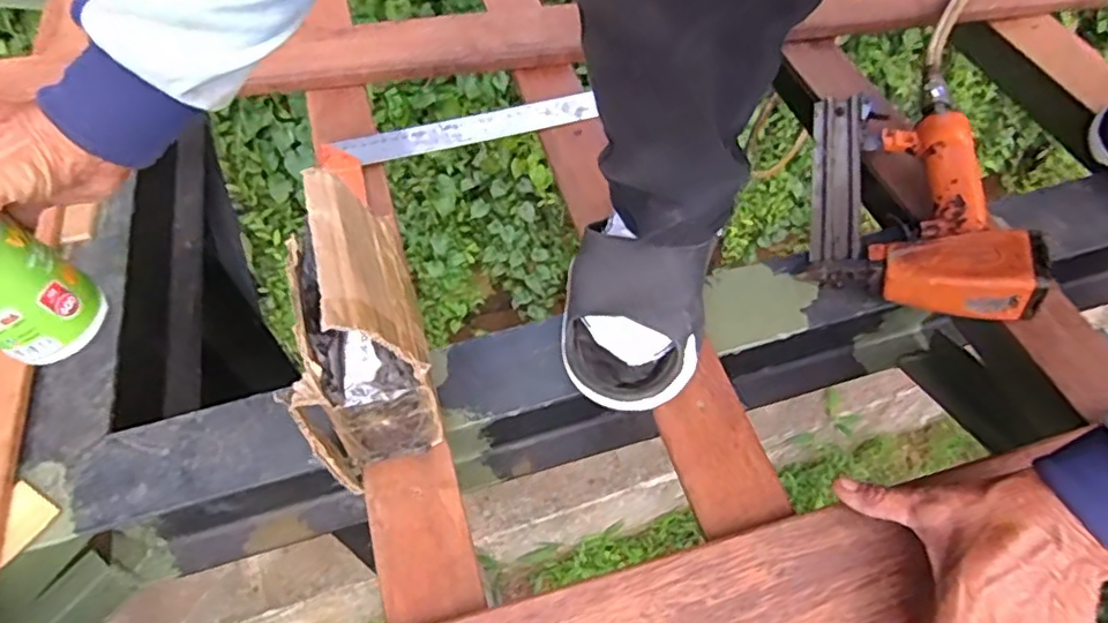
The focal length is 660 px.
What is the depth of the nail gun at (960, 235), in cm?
58.0
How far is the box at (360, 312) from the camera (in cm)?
43.9
